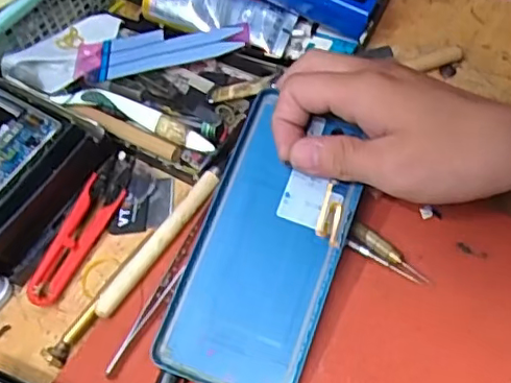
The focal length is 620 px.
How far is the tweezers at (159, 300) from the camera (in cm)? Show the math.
Opposite edges: (206, 212), (105, 375)
Actual size across the line of sight: about 10.7 cm
Apparent size = sqrt((206 - 105)^2 + (375 - 212)^2) = 192 px
Depth = focal length * actual size / apparent size = 620 * 10.7 / 192 = 34.6 cm
